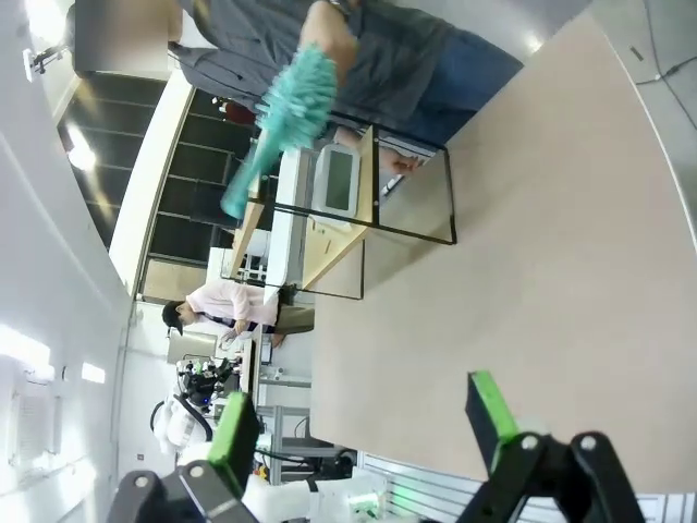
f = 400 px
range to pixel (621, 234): 39.1cm.
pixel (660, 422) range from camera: 29.4cm.
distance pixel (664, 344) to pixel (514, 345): 26.8cm.
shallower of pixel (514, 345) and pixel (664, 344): Pixel (664, 344).
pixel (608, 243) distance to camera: 41.2cm.
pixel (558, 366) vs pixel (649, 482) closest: Pixel (649, 482).
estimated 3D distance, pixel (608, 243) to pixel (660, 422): 22.4cm.
